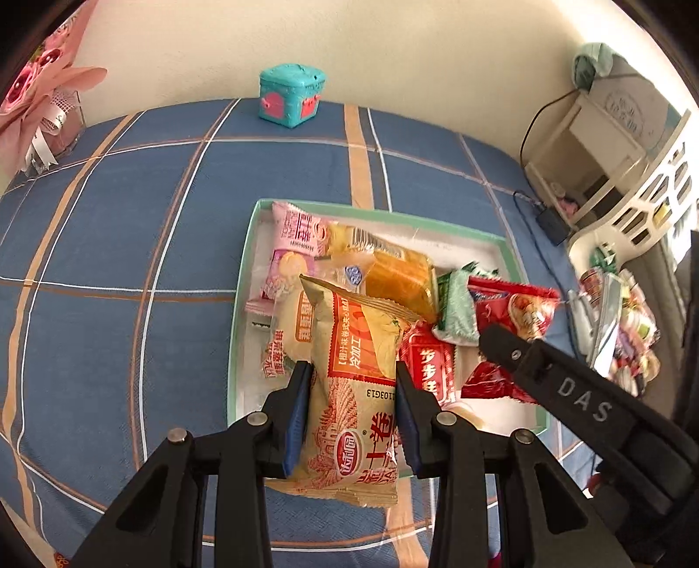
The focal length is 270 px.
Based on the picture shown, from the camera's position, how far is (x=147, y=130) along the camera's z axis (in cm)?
27.2

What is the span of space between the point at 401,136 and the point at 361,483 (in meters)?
0.450

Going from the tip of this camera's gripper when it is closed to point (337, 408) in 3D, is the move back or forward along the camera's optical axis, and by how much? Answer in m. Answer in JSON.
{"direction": "back", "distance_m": 0.042}

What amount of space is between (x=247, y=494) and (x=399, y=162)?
38.3 cm

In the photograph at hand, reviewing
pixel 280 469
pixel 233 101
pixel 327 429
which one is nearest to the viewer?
pixel 280 469

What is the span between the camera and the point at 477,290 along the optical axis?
160 millimetres

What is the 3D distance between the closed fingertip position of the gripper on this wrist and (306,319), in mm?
33

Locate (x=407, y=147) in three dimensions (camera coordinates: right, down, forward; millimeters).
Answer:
(92, -237, 360)

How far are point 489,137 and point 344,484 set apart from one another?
2.215ft

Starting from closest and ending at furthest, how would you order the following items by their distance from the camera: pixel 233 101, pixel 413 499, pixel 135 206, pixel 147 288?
1. pixel 413 499
2. pixel 147 288
3. pixel 135 206
4. pixel 233 101

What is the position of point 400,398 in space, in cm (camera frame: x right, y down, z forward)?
(1.9, 3.5, 9.1)

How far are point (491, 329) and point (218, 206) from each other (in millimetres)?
264

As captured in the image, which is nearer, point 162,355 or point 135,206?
point 162,355

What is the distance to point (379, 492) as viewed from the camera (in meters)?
0.085

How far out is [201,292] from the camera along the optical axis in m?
0.205

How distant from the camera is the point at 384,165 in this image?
0.321 m

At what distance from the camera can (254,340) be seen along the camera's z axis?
19.6 cm

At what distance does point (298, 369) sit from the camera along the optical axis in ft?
0.338

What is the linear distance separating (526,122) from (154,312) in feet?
2.510

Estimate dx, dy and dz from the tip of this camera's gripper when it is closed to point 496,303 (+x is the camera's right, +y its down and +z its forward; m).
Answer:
(0.093, -0.032, 0.020)

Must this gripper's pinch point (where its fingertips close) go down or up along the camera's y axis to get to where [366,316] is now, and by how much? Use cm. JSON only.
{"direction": "up", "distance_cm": 2.8}

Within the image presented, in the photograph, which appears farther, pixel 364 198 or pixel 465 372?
pixel 364 198

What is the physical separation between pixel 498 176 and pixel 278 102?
40.3 centimetres

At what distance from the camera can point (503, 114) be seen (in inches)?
16.41

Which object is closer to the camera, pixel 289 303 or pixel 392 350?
pixel 392 350

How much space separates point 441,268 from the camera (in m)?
0.269

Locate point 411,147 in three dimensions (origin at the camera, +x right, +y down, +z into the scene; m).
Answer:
(0.098, -0.237, 0.362)
